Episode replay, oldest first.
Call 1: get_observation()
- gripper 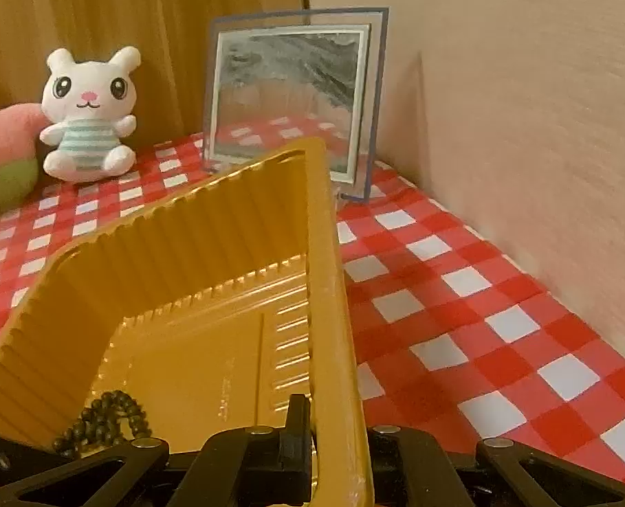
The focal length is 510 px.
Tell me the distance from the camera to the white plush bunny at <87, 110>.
~0.558 m
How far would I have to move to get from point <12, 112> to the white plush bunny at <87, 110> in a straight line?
~0.107 m
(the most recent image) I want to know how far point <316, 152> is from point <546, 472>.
~0.207 m
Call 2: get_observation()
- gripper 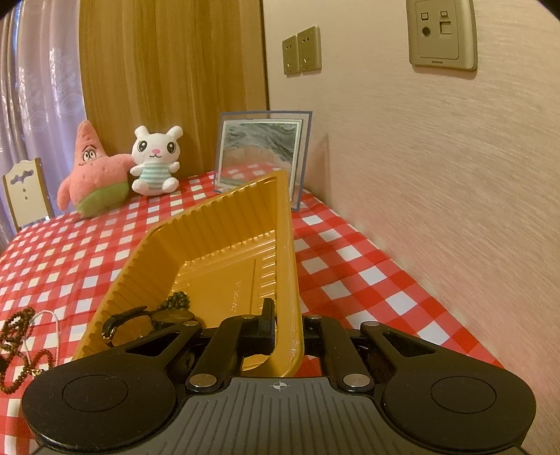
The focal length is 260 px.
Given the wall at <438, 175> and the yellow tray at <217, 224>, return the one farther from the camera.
the yellow tray
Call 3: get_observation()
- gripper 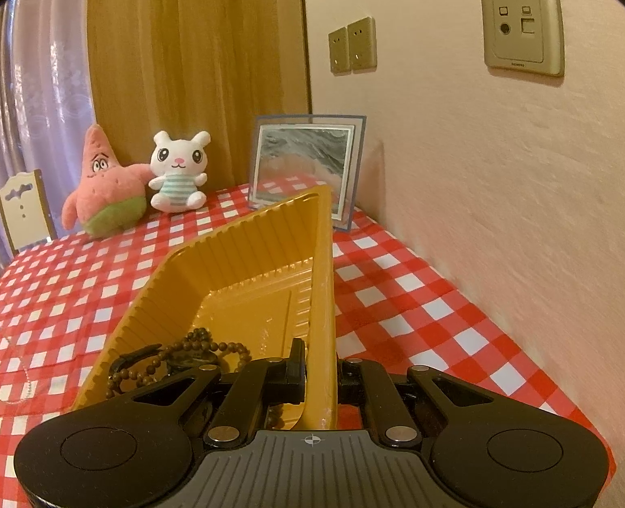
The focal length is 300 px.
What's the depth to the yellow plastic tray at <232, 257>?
~0.297 m
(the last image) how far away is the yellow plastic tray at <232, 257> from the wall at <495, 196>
~0.265 m
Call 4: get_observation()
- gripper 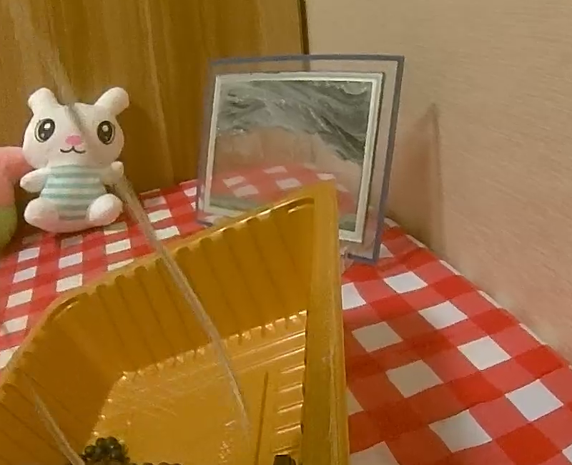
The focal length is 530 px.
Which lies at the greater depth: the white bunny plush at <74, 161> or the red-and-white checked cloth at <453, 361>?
the white bunny plush
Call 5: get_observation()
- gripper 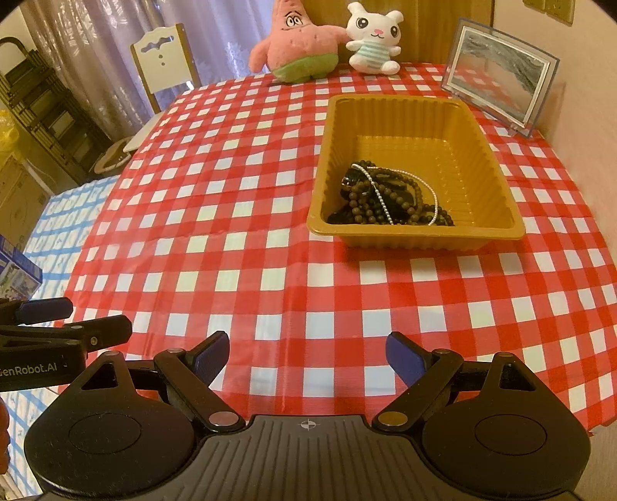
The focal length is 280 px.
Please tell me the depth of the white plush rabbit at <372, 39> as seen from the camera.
~0.451 m
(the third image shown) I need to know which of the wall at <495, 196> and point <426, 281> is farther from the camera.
point <426, 281>
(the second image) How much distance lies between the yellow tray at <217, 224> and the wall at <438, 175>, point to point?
~0.250 m
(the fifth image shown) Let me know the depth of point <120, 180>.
~0.465 m
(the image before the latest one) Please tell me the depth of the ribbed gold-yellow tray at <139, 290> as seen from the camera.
~0.294 m
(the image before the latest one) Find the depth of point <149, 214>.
~0.619 m
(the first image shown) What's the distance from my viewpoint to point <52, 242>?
~0.478 m
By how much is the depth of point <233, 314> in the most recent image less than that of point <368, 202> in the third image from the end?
0.215 m
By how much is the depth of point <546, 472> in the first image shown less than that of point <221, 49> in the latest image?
1.108 m
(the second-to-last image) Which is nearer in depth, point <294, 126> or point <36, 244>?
point <294, 126>
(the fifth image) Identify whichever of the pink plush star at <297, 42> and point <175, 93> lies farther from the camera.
point <175, 93>
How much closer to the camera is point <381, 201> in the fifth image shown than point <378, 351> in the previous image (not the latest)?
0.059 m
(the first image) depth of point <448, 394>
~0.255 m
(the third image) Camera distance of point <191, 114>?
~0.575 m
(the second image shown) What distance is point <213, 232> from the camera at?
~0.303 m
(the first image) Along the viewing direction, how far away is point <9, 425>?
~0.199 m
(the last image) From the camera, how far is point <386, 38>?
~0.448 m
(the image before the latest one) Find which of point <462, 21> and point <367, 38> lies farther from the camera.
point <367, 38>
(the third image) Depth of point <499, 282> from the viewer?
~0.257 m
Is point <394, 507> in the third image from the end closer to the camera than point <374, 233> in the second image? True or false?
true
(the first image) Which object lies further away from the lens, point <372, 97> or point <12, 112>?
point <12, 112>
